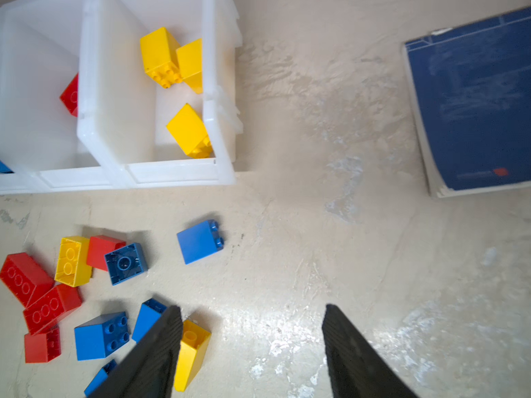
(1) Would shifting the gripper to the left, as the camera sees it, shrink its sideways misalignment with the stray blue brick at (200, 241)?
Solution: yes
(2) Sweeping the red lego at (23, 276) away from the stray blue brick at (200, 241) means moving it which way in the image, left or right?
Solution: left
(3) Is a small rightward camera yaw a good way to centre the red lego at (23, 276)?
Solution: no
